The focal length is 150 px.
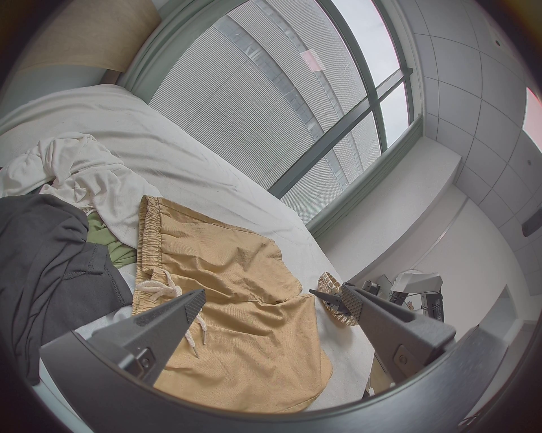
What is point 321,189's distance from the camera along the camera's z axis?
1.672m

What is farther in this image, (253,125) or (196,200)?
(253,125)

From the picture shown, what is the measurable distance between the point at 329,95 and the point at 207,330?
1729 mm

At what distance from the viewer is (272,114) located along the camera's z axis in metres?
1.049

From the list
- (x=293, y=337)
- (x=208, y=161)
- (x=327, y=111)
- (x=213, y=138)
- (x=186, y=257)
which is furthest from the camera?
(x=327, y=111)

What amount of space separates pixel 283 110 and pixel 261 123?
0.219 metres

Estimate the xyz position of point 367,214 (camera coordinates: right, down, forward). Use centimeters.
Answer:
(136.9, -2.8, 182.6)

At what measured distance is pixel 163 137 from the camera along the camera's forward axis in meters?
0.488

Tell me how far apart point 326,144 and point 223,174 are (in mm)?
1092

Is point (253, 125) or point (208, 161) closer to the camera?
point (208, 161)

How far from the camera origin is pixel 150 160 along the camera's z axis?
1.094 ft

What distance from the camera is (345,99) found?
1.139 m

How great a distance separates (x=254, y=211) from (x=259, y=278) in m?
0.380

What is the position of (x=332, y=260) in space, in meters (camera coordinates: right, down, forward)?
(0.885, 0.618, 1.923)

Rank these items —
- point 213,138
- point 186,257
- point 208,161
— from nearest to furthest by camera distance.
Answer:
point 186,257 < point 208,161 < point 213,138

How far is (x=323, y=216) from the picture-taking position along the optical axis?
1830 millimetres

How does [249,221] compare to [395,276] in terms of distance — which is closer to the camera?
[249,221]

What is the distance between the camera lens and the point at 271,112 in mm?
1033

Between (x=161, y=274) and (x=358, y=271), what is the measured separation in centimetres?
211.0

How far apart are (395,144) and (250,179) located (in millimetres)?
2043

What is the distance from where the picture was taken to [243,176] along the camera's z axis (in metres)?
1.092

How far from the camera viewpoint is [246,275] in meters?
0.327

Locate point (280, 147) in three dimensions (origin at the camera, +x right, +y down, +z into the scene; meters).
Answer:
(0.096, -0.645, 1.280)
